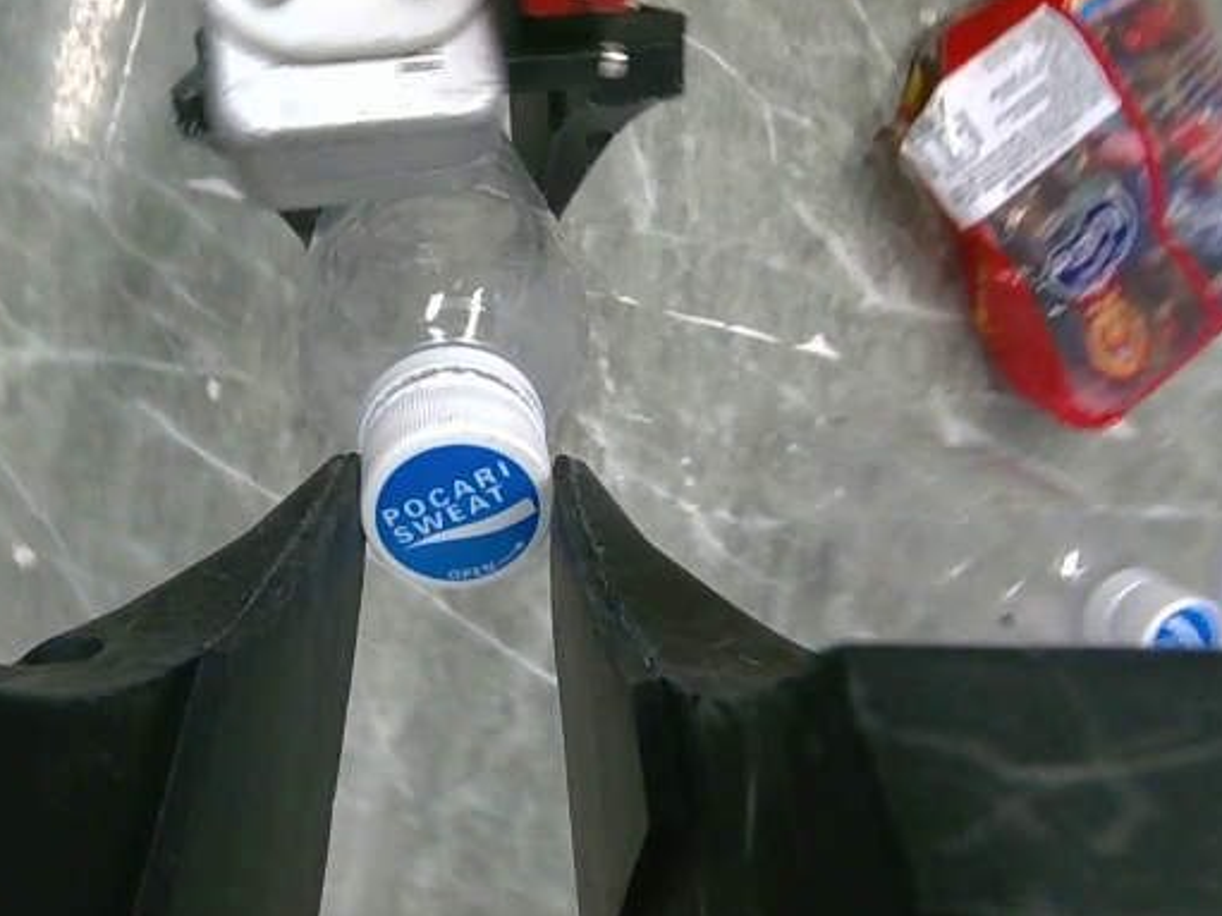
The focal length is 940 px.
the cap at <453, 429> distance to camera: 13.4 cm
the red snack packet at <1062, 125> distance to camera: 42.8 cm
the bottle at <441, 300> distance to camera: 16.9 cm
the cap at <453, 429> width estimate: 2.7 cm
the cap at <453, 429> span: 3.8 cm
